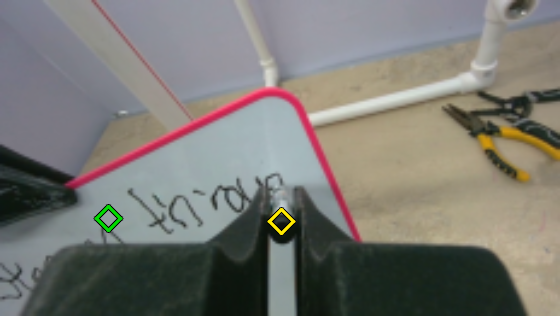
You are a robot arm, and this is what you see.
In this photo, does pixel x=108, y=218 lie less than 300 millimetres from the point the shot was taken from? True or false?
true

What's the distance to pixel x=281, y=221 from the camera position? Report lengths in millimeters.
112 millimetres

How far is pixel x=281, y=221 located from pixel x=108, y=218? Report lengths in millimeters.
181 millimetres

